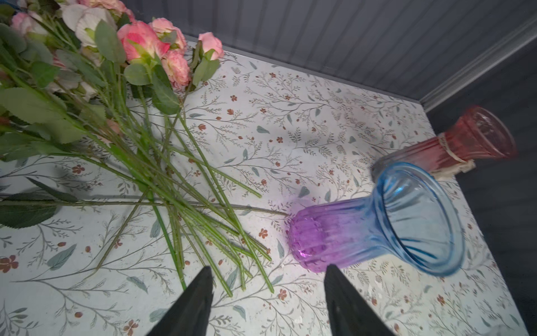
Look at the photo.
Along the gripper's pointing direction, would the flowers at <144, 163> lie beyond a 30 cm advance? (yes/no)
no

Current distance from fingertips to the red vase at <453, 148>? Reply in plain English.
The Euclidean distance from the gripper fingertips to the red vase at <453, 148> is 418 mm.

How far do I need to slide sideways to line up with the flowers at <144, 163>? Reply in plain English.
The left/right gap between the gripper fingers and the flowers at <144, 163> measures 198 mm to the left.

